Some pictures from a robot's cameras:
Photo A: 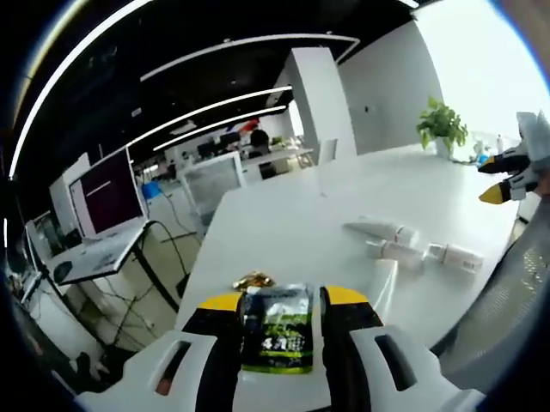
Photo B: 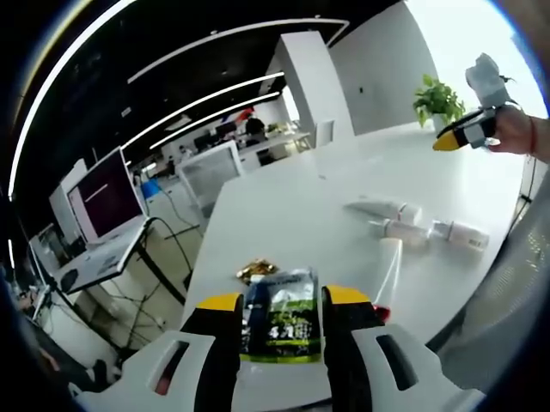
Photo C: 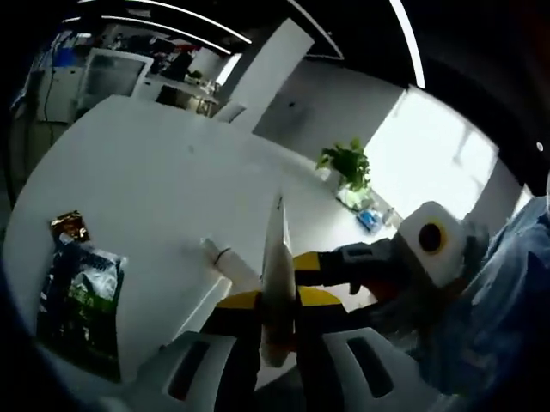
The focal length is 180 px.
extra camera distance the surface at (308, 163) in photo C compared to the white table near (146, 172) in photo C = 48 inches.
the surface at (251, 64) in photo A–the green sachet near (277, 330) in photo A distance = 172 inches.
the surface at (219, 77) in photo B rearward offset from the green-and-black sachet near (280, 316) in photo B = 125 inches.
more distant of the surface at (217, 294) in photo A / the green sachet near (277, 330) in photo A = The surface at (217, 294) in photo A.
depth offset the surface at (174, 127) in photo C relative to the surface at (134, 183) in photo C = 12 inches.
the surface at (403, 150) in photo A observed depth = 45 inches.
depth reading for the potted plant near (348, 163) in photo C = 43 inches.
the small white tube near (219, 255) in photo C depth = 10 inches.
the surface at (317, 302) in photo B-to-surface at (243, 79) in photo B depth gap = 149 inches.
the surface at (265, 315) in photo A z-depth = 10 inches.
